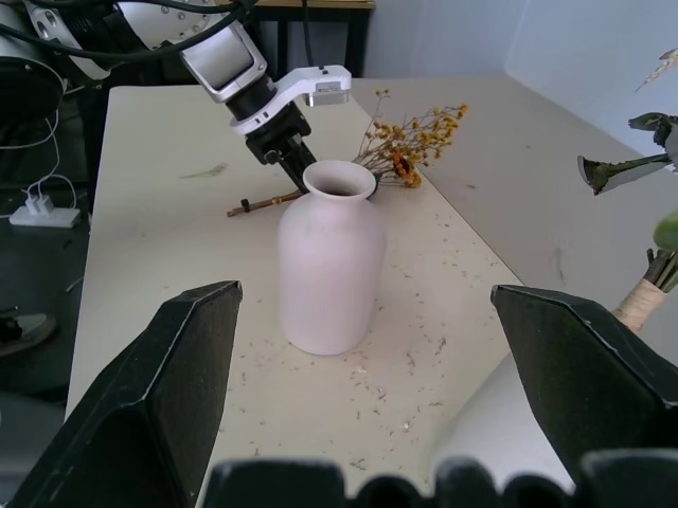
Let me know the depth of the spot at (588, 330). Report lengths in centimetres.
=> 7.0
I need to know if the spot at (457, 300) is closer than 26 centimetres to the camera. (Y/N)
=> N.
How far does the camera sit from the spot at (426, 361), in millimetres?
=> 339
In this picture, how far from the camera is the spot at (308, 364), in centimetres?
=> 32.4
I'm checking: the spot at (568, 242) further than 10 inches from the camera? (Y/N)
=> Y.
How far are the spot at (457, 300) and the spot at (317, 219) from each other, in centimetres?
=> 19.4
